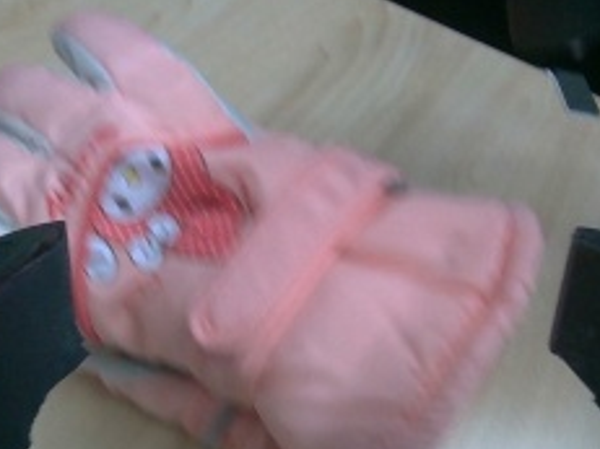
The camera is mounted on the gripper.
Which has the larger depth value, the gloves near x=297, y=273 or point x=344, y=112? Reply in plain English. Answer: That's point x=344, y=112.
What distance separates point x=123, y=89 from the camera? Measure in mm. Reply in plain English. Answer: I'd say 177 millimetres.
What distance is point x=232, y=48 from the camera at? Measure in mm. Reply in plain English. Answer: Around 354 millimetres.
How far is point x=564, y=182 beyond point x=505, y=362 as seen from the camera? Measure in mm. Reply in plain English. Answer: That's about 86 millimetres.
What is the distance between the gloves near x=297, y=273 and point x=344, y=112, measured point to point? Measure in mm. Reply in plain English. Answer: It comes to 207 millimetres.
What's the camera's distance to point x=185, y=24? Measure in mm. Reply in plain English. Answer: 362 millimetres.
What's the depth of point x=146, y=37 in this frame? Measure in mm. Reply in plain English. Answer: The depth is 191 millimetres.
